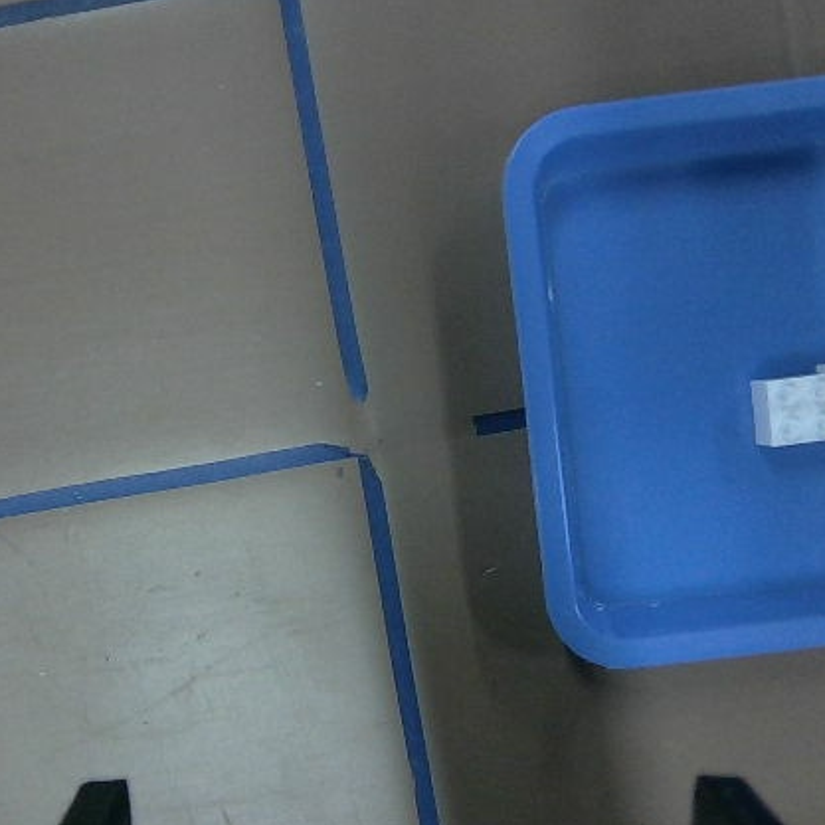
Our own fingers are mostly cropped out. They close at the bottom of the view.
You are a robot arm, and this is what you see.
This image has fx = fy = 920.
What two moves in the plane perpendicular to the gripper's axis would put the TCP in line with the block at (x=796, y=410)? 205 mm to the right; 51 mm up.
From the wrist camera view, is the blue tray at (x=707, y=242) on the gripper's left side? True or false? False.
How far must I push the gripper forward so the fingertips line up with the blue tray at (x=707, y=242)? 312 mm.
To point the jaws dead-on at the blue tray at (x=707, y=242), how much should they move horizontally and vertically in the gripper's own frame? 168 mm to the right; 133 mm up.
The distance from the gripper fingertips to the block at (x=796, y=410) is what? 358 mm.
